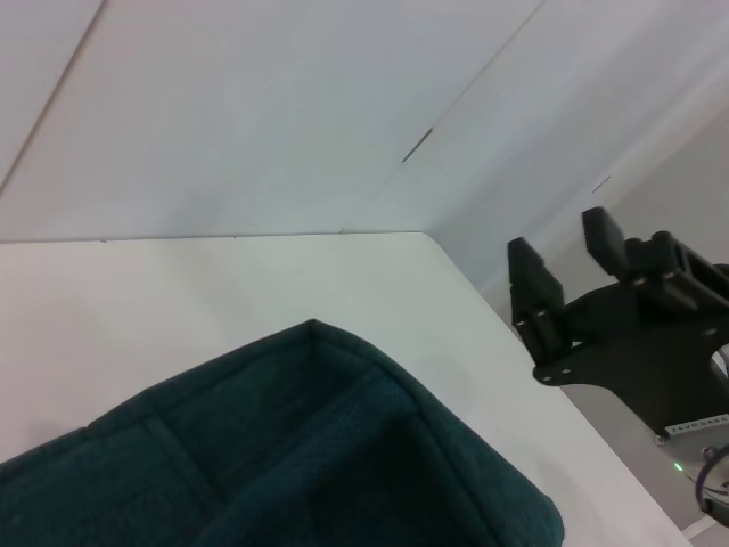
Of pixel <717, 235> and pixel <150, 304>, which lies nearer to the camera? pixel <150, 304>
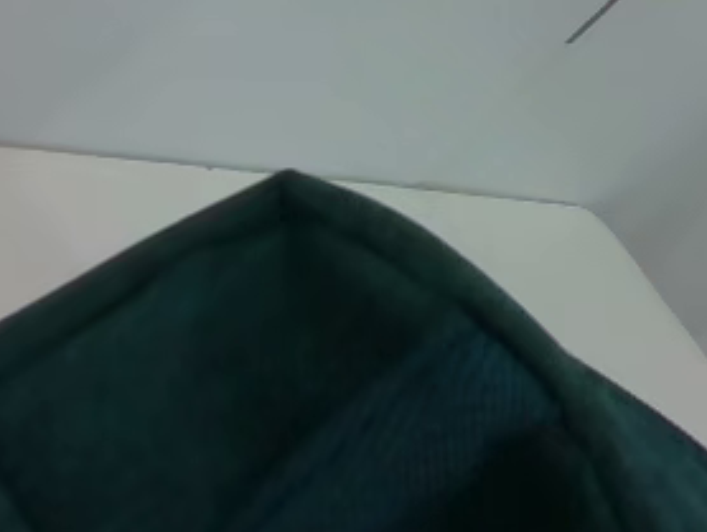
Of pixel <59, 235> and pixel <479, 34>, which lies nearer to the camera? pixel <59, 235>
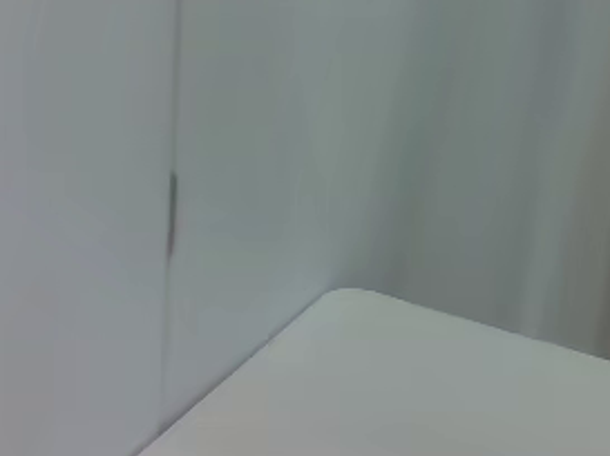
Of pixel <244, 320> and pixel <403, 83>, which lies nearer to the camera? pixel <244, 320>
